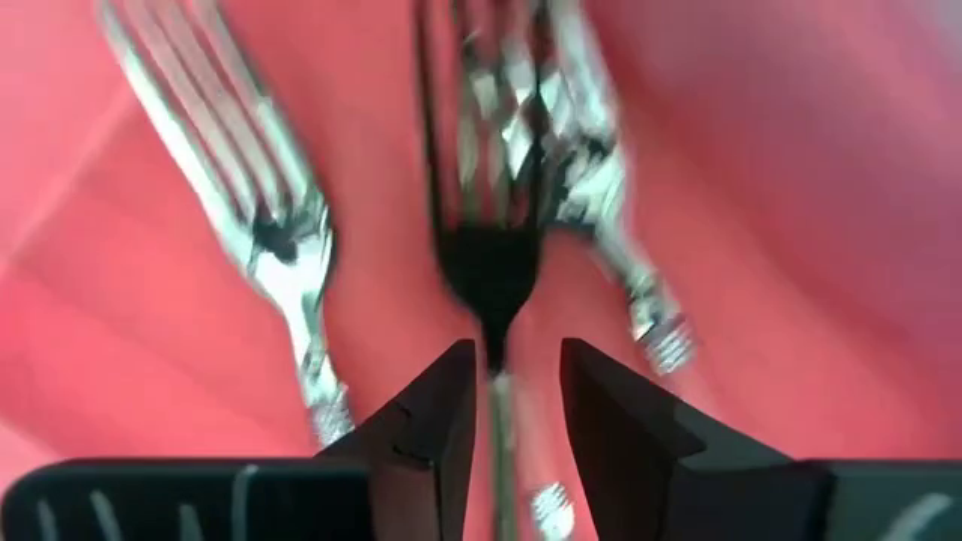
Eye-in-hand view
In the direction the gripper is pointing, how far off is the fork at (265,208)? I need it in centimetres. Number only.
1.2
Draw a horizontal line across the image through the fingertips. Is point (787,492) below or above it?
below
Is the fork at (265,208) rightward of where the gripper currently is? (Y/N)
N
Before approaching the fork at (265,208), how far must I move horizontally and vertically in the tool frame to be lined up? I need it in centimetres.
left 5.9, up 3.1
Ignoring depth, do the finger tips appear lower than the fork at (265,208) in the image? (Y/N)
Y
